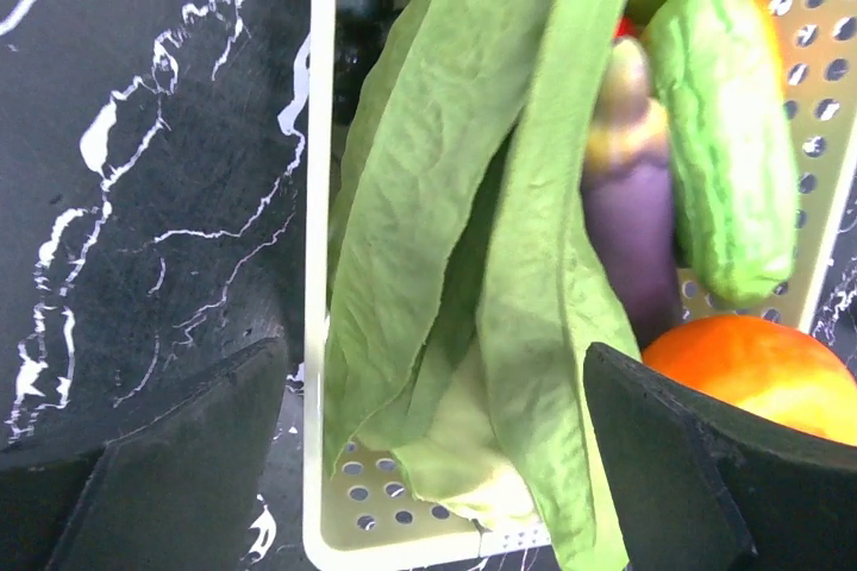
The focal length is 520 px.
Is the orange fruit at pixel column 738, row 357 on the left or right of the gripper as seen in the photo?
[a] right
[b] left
a
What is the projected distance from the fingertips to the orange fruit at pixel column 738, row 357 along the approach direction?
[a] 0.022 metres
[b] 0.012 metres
b
